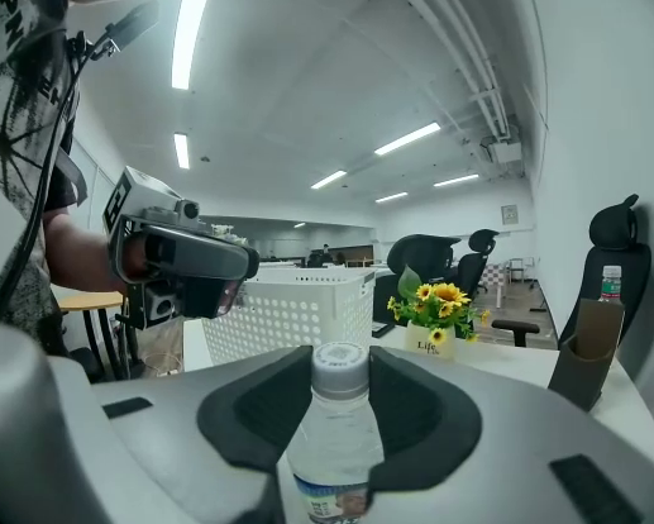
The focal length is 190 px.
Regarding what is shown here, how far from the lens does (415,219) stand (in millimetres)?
5863

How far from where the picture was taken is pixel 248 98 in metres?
2.512

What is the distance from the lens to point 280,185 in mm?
5396

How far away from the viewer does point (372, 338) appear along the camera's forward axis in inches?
21.47

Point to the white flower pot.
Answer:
(429, 344)

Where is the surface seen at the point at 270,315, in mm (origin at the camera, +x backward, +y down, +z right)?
(-279, 81, -85)

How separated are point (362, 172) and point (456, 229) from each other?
3343mm

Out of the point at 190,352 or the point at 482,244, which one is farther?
the point at 482,244

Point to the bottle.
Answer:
[334,457]

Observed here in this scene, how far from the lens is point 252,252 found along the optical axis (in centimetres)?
14.9

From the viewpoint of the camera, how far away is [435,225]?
213.53 inches

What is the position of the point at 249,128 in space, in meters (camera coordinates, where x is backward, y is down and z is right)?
(-3.318, -2.717, -1.629)

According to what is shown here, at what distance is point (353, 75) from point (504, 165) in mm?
4331

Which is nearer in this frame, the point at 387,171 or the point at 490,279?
the point at 490,279

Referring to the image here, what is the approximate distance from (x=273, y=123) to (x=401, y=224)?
4.976 meters

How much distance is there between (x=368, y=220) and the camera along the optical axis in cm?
703.1

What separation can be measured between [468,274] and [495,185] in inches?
208.47

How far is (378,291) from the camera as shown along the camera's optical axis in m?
0.694

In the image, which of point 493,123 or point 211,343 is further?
point 493,123
